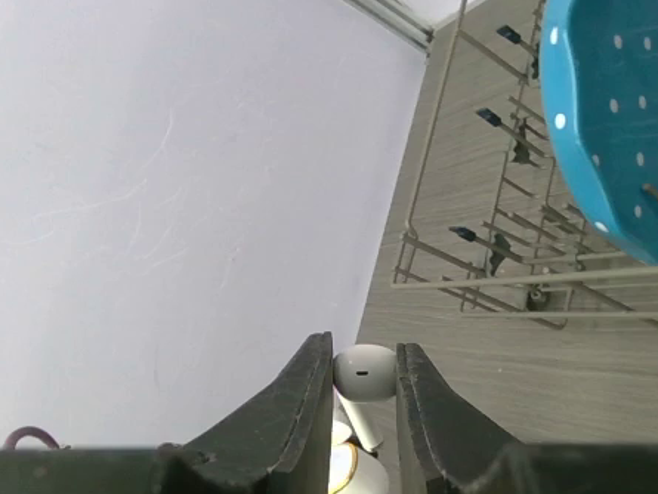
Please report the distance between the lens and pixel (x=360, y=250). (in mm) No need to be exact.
Looks like 851 millimetres.
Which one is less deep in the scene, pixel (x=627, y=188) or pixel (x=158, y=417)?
Pixel (x=627, y=188) is closer to the camera.
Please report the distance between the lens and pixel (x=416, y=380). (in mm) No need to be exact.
About 110 millimetres.
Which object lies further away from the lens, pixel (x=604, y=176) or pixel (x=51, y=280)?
It's pixel (x=51, y=280).
